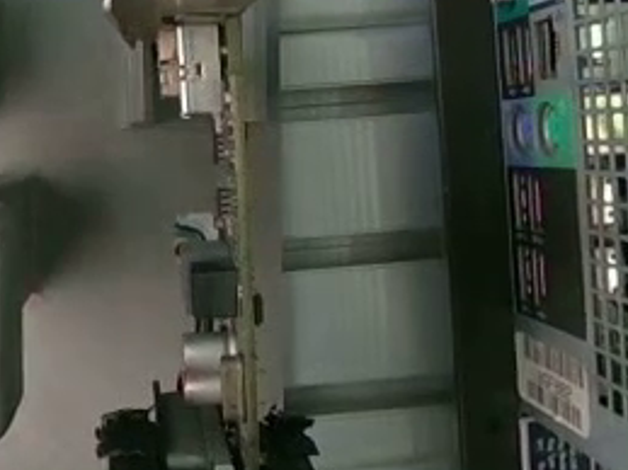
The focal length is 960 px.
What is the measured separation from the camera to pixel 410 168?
262 millimetres

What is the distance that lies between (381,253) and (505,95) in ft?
0.173

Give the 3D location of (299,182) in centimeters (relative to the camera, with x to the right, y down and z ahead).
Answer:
(-0.4, -1.4, 25.8)

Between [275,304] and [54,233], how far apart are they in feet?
0.199

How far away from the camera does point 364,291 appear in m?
0.263

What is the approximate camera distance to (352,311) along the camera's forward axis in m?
0.263

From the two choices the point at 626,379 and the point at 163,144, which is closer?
the point at 626,379

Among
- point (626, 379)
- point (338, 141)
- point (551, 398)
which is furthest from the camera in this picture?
point (338, 141)

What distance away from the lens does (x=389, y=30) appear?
0.257m

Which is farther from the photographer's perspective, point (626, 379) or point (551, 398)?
point (551, 398)

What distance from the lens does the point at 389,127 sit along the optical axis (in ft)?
0.852

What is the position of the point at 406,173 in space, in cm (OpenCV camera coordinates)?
(2.4, -1.7, 26.2)

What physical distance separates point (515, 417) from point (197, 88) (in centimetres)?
13.5

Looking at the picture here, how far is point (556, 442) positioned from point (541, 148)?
78mm

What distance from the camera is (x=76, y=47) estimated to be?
0.778 feet

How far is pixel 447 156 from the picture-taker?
0.245 metres

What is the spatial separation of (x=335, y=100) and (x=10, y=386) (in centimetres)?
16.1

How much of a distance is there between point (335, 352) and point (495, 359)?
4.1 centimetres

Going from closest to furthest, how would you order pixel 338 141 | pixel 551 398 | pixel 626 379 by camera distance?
pixel 626 379 < pixel 551 398 < pixel 338 141

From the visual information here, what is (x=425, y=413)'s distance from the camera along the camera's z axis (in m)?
0.269

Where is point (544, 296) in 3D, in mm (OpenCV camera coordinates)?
(52, 14, 234)

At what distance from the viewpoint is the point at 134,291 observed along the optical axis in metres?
0.246

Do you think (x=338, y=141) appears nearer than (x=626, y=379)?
No
